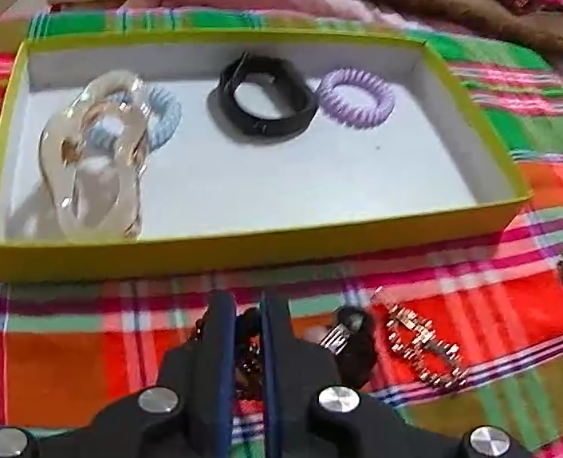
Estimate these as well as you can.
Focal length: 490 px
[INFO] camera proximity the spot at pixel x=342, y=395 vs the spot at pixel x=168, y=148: spot at pixel x=342, y=395
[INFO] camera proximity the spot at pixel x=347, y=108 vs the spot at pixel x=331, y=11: spot at pixel x=347, y=108
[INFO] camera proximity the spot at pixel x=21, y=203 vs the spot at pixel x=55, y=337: spot at pixel x=55, y=337
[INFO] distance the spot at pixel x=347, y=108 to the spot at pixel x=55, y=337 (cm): 21.4
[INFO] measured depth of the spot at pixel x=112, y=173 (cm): 20.4
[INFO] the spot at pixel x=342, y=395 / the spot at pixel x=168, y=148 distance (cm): 20.6
